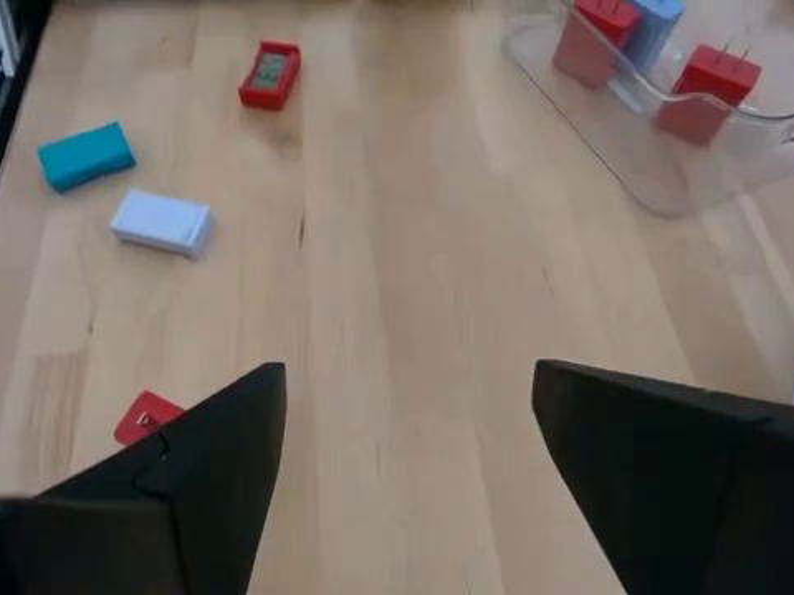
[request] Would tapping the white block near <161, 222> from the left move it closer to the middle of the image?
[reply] yes
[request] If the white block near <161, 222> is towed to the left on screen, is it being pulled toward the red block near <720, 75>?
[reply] no
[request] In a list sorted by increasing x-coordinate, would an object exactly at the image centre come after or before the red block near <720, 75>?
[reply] before
